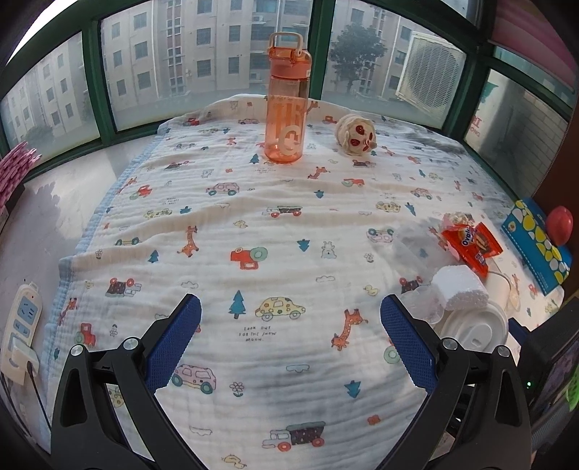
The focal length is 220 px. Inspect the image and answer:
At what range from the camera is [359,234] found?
11.95 inches

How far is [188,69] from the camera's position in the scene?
0.424 m

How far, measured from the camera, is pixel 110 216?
0.935ft

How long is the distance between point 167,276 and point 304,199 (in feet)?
0.740

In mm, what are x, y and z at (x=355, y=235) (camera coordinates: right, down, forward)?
(89, 2, 303)

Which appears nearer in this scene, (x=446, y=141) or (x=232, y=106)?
(x=232, y=106)

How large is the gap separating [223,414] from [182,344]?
0.130m

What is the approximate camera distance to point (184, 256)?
0.838 ft

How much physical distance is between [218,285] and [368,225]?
0.223 m

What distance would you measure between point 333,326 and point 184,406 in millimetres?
174

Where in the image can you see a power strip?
(22,325)

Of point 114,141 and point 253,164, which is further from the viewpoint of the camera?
point 114,141

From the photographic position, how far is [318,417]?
0.152 meters

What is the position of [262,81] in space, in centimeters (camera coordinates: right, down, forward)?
(-7.8, -41.3, 50.2)

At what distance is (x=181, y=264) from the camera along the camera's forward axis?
24.8cm

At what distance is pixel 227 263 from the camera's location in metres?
0.256

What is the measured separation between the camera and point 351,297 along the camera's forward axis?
240 mm

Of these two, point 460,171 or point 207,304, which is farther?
point 460,171
